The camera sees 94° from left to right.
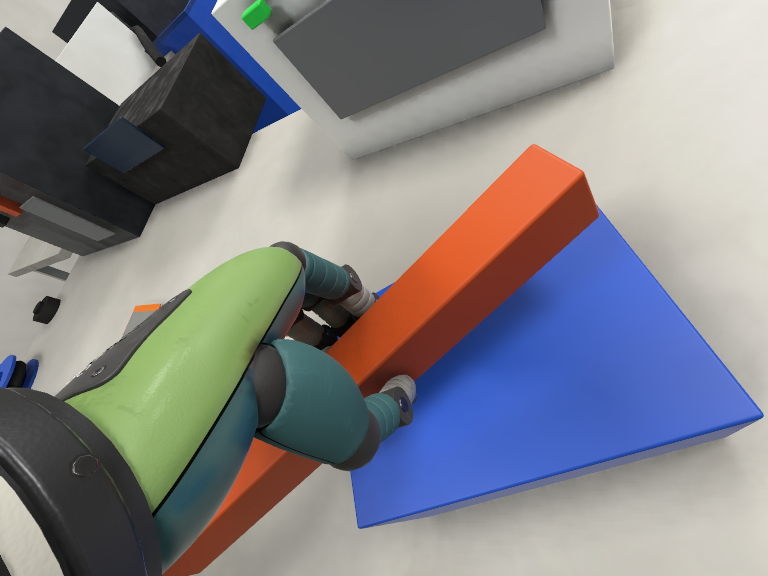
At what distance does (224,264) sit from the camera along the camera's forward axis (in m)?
0.122

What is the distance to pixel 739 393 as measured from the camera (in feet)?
0.520

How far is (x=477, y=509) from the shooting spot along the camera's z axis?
0.941ft

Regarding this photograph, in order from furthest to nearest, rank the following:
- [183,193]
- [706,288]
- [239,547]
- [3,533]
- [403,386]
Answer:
[183,193] > [239,547] > [706,288] > [403,386] > [3,533]

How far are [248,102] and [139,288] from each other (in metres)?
0.518

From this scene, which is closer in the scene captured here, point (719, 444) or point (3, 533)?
point (3, 533)

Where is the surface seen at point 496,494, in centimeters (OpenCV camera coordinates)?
(7.0, 12.8, 22.3)

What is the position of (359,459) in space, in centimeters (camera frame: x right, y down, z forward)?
(-0.8, 5.7, 12.0)

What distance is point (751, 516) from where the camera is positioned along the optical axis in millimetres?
208

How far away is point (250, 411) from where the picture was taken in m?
0.084

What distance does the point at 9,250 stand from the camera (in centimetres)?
267.3

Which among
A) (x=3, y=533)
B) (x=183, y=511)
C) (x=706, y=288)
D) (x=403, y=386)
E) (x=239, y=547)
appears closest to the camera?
(x=3, y=533)

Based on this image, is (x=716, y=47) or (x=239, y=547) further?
(x=239, y=547)

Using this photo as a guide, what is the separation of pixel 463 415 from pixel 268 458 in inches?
4.52

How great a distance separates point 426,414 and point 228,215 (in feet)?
2.206

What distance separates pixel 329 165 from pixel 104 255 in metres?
0.972

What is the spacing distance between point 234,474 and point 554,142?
0.418 meters

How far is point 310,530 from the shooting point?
0.362m

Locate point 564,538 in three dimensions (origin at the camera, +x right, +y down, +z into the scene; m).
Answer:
(0.125, 0.174, 0.250)

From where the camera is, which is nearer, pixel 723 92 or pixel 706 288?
pixel 706 288

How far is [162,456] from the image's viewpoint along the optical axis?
0.065m

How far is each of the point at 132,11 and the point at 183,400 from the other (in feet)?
8.824

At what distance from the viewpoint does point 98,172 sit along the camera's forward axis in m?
0.948
